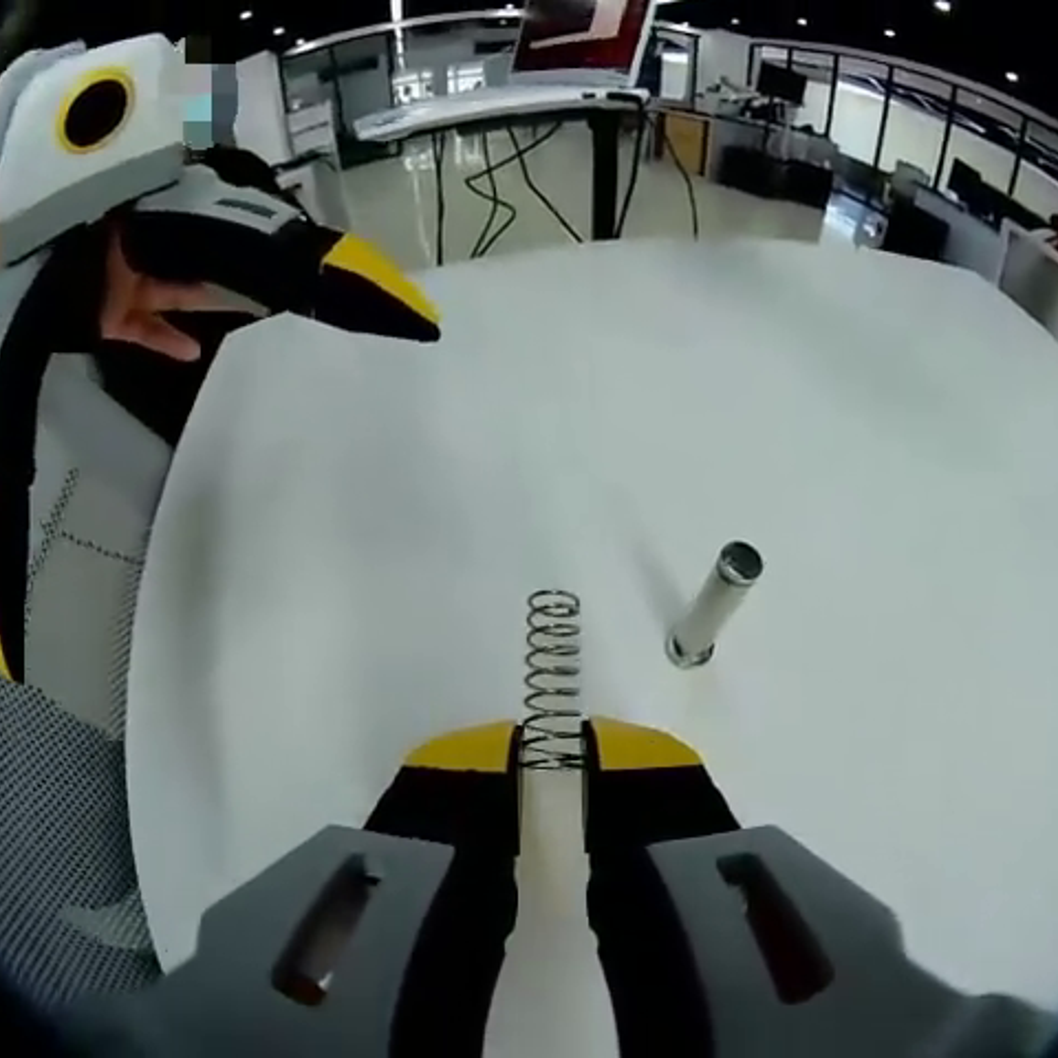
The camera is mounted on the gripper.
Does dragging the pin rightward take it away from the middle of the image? yes
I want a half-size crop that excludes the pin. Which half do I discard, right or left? right
